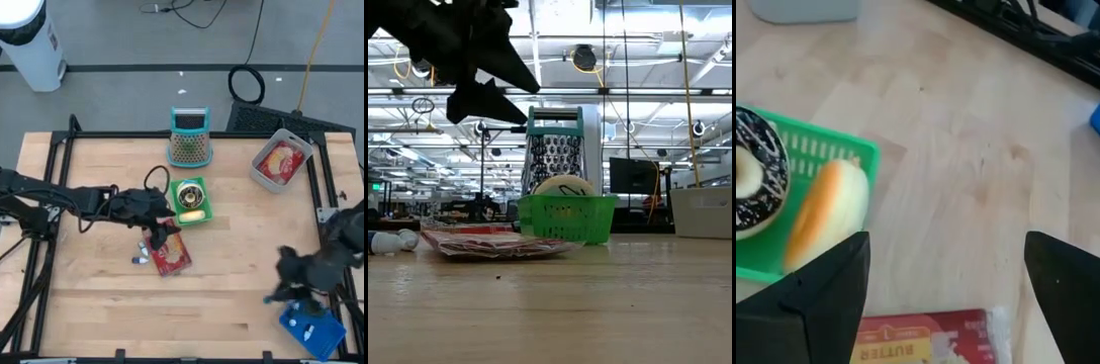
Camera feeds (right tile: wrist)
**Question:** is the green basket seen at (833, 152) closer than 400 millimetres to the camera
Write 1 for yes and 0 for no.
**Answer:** 1

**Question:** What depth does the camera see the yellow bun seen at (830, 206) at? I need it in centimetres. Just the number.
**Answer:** 18.1

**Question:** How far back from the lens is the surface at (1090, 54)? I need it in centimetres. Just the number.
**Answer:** 51.1

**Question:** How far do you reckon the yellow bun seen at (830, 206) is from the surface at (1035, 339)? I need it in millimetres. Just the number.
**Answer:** 202

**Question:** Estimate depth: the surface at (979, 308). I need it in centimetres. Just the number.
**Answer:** 26.3

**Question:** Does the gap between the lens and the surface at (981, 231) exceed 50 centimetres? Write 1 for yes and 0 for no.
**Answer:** 0

